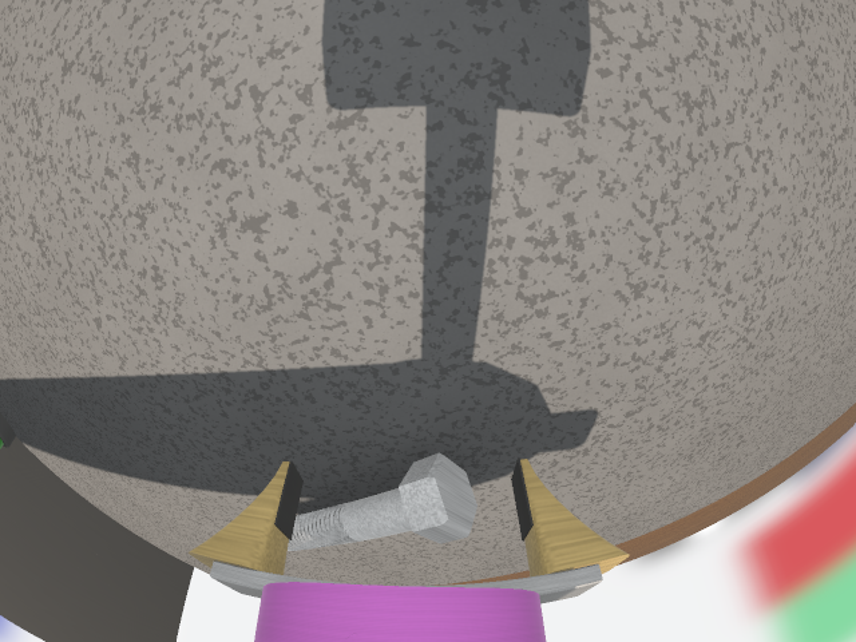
(1) How far must the arm move sideways so the gripper is aligned with the bolt? [centimetres]
Solution: right 0.7
(2) Hey, is the hand aimed at the surface at <397, 102> to within about 5 cm? Return a boolean.
Solution: False
(3) What distance is the surface at <769, 138> from the robot's fingertips? [centimetres] Digits only.
Solution: 16.5
(4) Does the end effector need a leftward or rightward shift to align with the surface at <757, 306>?
Solution: right
(5) Does the TCP fall short of the surface at <757, 306> after 3 cm along its heading? Return a boolean.
Solution: False
(6) how far forward must the claw go to be level with the surface at <397, 102>
[centimetres] Digits only.
Solution: 1.4
